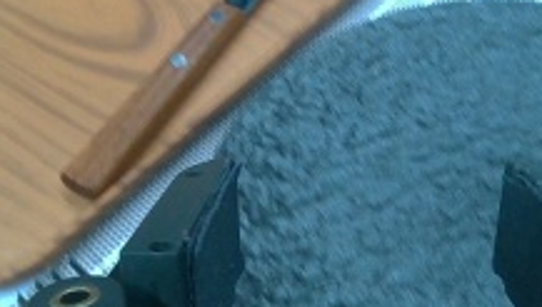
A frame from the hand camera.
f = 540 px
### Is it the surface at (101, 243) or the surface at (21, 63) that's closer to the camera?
The surface at (101, 243).

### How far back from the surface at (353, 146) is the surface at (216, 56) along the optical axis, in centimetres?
Approximately 4.2 cm.

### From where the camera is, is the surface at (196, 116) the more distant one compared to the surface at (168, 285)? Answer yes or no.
Yes.

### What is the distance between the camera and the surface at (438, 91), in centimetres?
Approximately 19.5 cm.

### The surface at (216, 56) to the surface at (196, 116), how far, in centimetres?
Approximately 3.0 cm.

